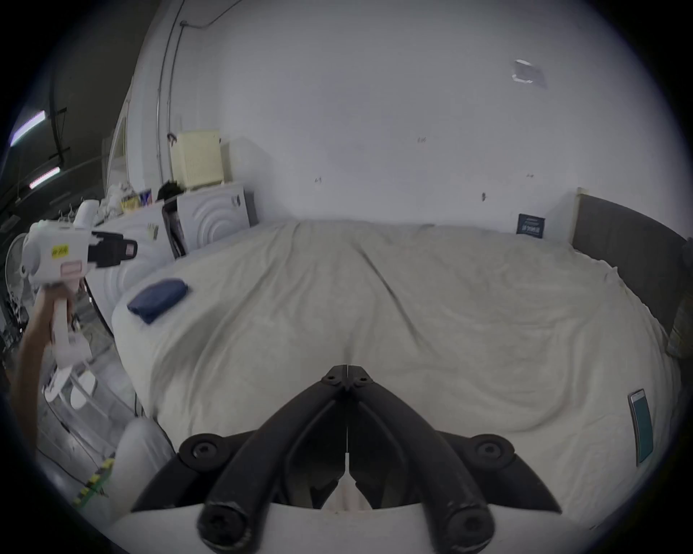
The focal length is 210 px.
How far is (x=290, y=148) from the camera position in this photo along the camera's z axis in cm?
117.3

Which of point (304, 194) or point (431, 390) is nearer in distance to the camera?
point (431, 390)

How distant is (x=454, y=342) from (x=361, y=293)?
220 millimetres

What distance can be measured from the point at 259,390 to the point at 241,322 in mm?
177

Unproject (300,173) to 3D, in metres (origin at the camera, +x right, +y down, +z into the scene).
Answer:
(-0.304, -0.689, 1.231)

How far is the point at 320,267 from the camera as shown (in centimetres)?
57.6

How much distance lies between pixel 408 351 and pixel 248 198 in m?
1.697

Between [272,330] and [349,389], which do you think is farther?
[272,330]

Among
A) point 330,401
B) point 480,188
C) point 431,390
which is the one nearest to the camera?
point 330,401

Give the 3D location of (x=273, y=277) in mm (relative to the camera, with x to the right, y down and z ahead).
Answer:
(-200, 2, 542)

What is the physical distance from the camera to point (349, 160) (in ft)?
3.520

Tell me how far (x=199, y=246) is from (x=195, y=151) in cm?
74.8

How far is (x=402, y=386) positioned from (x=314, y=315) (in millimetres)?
212

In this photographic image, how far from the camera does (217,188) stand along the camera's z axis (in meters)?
1.103

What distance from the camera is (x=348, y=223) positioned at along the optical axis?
3.569 ft

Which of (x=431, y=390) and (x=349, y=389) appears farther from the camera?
(x=431, y=390)

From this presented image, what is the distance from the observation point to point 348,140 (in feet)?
3.337

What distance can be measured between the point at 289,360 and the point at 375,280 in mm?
279

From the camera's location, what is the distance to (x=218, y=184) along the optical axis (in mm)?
1306

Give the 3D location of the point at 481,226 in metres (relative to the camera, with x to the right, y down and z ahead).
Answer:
(0.726, -0.271, 0.930)

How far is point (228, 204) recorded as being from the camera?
121.8 cm

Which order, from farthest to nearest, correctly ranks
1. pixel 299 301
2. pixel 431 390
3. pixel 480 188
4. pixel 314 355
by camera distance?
pixel 480 188
pixel 299 301
pixel 314 355
pixel 431 390

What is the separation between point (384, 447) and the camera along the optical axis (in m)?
0.051
